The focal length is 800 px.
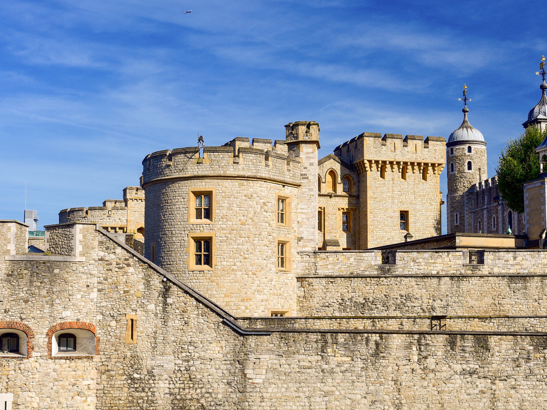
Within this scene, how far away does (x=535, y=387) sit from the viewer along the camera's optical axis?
2268cm

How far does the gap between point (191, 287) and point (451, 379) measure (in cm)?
882

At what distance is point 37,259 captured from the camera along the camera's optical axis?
76.9 ft

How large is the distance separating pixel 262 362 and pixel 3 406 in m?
7.46

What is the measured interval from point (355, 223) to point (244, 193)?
25.9 meters

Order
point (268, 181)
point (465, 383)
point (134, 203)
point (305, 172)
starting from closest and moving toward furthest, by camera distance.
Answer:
1. point (465, 383)
2. point (268, 181)
3. point (305, 172)
4. point (134, 203)

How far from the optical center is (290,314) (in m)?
28.1

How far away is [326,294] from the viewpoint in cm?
2910

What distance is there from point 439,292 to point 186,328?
10283mm

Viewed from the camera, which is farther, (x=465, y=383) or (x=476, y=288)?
(x=476, y=288)

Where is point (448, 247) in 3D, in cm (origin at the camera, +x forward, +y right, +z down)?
(3498, 778, 189)

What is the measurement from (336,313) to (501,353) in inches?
298

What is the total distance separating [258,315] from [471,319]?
7.70 meters

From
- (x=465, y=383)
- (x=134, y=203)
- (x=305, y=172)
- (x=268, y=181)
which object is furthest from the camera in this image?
(x=134, y=203)

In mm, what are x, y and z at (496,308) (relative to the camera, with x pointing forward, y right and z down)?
(28735, 8185, 3781)

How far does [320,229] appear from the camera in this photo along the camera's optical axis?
5040 cm

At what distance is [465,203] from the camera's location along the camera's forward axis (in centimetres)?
7337

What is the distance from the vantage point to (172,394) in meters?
23.2

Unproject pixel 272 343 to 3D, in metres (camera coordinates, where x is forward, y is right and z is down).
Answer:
(23.03, -0.01, 4.03)

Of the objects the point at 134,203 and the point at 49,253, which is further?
the point at 134,203

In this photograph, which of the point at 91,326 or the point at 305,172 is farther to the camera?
the point at 305,172

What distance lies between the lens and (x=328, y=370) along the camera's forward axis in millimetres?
22958

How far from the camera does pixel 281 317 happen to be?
81.5 feet
